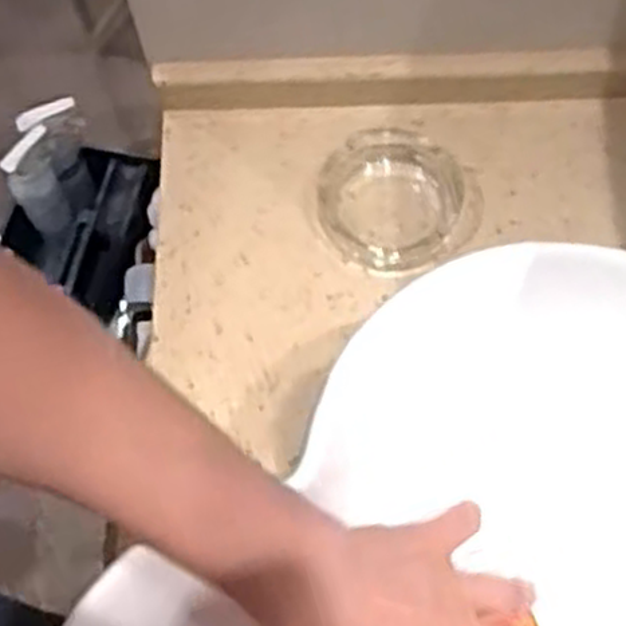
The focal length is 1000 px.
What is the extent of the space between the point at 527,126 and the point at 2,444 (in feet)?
1.831

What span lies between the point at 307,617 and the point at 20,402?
16.3cm

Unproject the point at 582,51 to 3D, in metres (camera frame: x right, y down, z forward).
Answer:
(0.200, -0.194, 0.749)

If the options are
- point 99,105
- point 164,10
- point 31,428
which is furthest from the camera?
point 99,105

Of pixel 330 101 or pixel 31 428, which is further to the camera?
pixel 330 101

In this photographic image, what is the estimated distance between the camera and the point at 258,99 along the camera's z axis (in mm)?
802

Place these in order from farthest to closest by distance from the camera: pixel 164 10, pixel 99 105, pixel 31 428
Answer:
pixel 99 105 > pixel 164 10 > pixel 31 428

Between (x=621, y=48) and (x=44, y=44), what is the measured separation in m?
1.158

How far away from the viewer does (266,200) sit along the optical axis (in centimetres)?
77.1

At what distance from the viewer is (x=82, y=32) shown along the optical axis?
1.655 metres

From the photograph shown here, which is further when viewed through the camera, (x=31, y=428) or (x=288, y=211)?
(x=288, y=211)

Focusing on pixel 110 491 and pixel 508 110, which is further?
pixel 508 110

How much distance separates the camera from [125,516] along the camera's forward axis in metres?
0.388

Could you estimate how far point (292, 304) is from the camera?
0.745 m

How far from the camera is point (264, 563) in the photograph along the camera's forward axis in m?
0.415

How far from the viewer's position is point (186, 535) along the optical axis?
39.8 centimetres

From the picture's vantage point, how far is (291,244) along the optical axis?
760 mm

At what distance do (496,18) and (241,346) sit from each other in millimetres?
303

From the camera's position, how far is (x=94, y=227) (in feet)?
4.577

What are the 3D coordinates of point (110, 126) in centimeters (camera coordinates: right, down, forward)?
(-33.4, -30.7, 167.5)

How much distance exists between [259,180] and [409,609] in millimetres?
410

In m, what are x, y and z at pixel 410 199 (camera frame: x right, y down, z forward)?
(0.075, -0.087, 0.769)
